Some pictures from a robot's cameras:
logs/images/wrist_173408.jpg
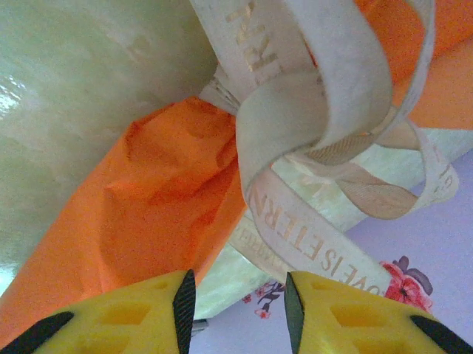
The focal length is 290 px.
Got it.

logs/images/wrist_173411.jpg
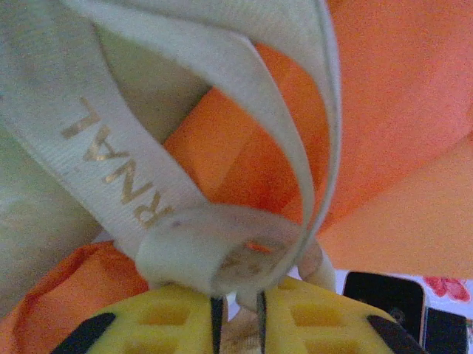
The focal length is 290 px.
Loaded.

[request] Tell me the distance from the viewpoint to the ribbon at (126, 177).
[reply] Approx. 7.5 cm
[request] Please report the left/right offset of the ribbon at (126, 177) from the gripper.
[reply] 3.0 cm left
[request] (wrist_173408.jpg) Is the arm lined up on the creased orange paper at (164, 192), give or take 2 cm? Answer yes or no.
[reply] No
